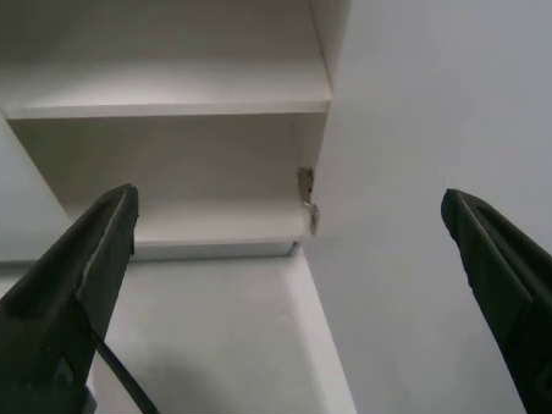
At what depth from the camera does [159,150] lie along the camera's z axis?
29.01 inches

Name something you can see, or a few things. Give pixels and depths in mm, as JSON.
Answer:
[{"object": "small metal hinge", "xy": [304, 200], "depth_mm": 616}]

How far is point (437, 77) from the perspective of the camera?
26.2cm

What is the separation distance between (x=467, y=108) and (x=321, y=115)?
0.28 meters

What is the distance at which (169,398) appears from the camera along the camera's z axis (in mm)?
619

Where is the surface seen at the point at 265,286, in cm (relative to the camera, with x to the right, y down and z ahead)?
(-1.9, 14.3, 72.6)

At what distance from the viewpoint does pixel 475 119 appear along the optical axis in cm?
23.3

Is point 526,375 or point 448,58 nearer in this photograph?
point 526,375

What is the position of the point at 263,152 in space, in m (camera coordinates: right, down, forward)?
(-0.025, -0.102, 0.746)

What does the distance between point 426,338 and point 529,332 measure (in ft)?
0.87

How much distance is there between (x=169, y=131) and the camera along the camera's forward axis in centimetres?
76.1

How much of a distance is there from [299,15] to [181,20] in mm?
156

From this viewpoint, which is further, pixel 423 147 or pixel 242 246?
pixel 242 246

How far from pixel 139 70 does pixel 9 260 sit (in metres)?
0.49

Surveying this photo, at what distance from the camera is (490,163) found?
0.23 meters

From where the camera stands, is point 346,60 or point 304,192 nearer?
point 346,60

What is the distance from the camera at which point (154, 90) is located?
0.44 m

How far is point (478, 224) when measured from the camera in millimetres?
105
